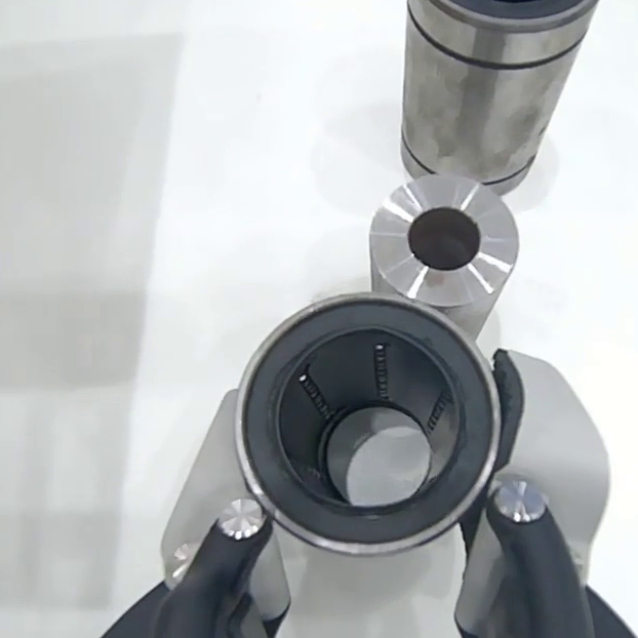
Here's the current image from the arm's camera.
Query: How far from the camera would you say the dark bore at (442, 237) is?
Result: roughly 0.124 m
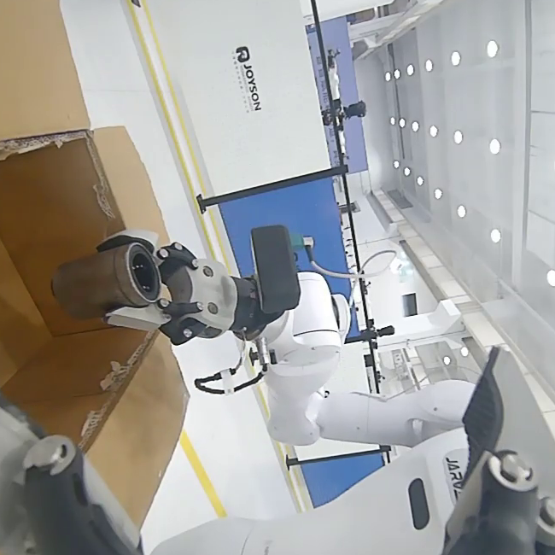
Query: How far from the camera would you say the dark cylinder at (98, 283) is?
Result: roughly 0.318 m
